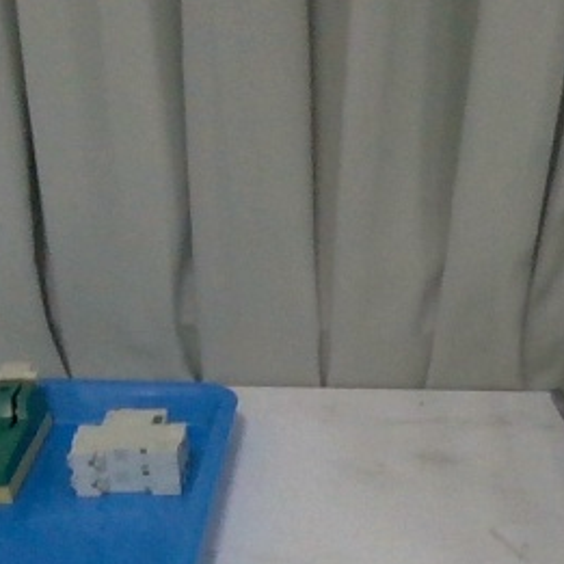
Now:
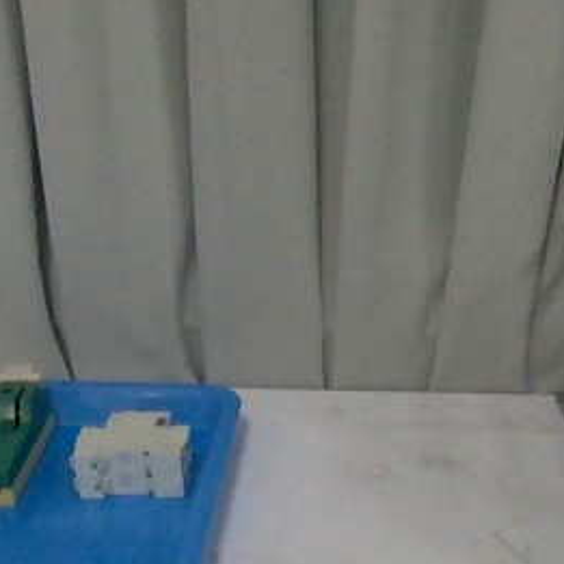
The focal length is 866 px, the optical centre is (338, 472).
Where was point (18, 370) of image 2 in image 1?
[15, 368]
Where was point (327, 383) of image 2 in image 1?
[324, 381]
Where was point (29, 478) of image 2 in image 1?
[26, 476]
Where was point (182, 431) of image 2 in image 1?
[179, 428]
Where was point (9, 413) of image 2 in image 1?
[6, 412]
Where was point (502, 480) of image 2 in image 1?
[499, 477]
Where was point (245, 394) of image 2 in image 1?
[241, 392]
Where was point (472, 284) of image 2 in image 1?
[468, 281]
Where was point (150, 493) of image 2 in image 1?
[147, 491]
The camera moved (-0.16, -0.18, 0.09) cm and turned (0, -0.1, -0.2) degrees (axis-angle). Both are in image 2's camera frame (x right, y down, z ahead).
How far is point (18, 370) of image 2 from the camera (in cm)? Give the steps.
In image 1: (15, 368)
Lens distortion: small
With the camera's turn undone = (15, 368) rotated by (0, 0.1, 0.2) degrees = (17, 367)
Disparity in y = 367 − 370 = -3 px, too small to triangulate
Depth ≈ 73.1 cm
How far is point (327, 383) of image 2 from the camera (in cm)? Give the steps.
In image 1: (324, 381)
Lens distortion: small
With the camera's turn undone = (324, 381) rotated by (0, 0.1, 0.2) degrees = (326, 381)
Disparity in y = 381 − 383 = -2 px, too small to triangulate
Depth ≈ 75.5 cm
